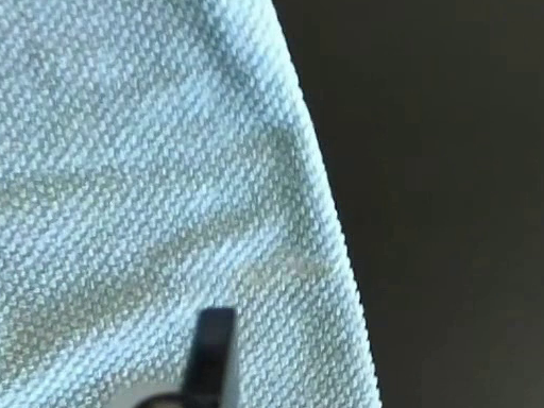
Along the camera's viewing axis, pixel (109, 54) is 352 mm out.
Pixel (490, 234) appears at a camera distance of 372 mm.
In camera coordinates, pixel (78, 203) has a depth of 350 mm.
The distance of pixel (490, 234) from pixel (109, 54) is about 194 mm.
